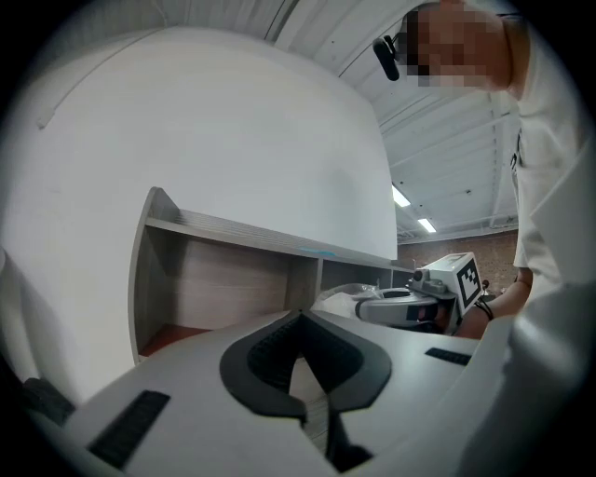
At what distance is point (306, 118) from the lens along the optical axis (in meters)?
0.52

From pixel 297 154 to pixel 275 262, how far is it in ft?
1.27

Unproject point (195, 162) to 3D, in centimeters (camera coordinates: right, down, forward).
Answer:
(-27.9, -20.3, 29.9)

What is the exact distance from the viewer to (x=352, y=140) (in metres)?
0.67

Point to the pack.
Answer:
[344, 299]

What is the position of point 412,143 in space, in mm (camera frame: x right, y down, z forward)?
(1505, -1256, 1360)

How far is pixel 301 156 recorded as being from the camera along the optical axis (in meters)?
0.47

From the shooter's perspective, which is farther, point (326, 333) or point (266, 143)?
point (266, 143)

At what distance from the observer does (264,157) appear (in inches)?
15.77

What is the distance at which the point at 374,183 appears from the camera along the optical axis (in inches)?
27.56

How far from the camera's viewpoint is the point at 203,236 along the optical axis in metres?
0.18

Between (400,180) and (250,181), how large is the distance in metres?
2.79

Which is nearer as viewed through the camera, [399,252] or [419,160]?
[419,160]

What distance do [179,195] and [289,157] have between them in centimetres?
35.4

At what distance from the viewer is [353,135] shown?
68.2 cm

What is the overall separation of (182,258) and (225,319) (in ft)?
0.58

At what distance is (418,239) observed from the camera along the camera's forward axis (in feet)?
13.37

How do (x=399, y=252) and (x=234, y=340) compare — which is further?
(x=399, y=252)
